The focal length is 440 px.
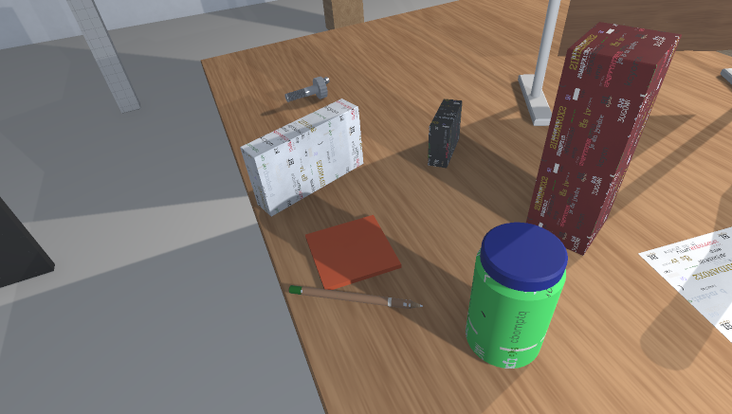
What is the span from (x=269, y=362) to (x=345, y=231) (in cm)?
78.9

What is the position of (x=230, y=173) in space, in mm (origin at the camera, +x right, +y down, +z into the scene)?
(-574, -141, 1859)

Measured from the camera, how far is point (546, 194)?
1.580 feet

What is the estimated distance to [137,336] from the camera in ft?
4.173

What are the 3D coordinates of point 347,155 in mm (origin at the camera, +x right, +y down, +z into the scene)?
(-26, -72, 624)

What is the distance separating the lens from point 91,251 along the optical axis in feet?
5.111

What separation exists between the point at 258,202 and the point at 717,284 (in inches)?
20.74

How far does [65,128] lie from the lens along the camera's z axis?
2273 millimetres

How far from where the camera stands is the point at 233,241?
1.549 metres

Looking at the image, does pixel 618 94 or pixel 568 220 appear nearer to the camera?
pixel 618 94

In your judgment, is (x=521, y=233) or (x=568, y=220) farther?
(x=568, y=220)

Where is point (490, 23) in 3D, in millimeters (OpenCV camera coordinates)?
(290, -427, 1040)

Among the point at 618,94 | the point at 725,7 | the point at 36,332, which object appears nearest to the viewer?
the point at 618,94

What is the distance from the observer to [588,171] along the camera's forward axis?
1.428 feet

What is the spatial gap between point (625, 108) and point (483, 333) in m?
0.226

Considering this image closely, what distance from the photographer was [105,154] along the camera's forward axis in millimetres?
2046

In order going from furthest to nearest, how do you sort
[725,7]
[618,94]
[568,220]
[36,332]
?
[36,332] > [725,7] > [568,220] > [618,94]

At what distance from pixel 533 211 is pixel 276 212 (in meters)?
0.318

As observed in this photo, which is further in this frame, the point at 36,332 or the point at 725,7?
the point at 36,332

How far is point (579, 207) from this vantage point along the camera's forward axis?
0.463 metres

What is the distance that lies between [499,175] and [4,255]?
5.160ft

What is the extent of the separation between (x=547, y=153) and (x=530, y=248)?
153 millimetres

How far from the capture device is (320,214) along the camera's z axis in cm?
57.7
